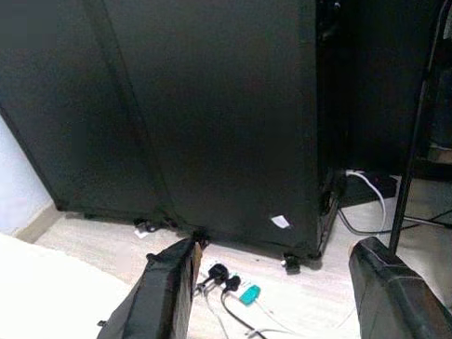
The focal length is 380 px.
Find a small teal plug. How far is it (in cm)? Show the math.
Pixel: (248, 292)
Edges: (242, 303), (258, 286)
Size in pixels = √((258 − 242)² + (303 − 286)²) = 23 px
Actual size ≈ 5.8 cm
Depth = focal length × actual size ÷ size in pixels = 380 × 5.8 ÷ 23 = 95.8 cm
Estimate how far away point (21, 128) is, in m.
1.016
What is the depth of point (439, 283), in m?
0.910
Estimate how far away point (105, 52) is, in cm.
76.6
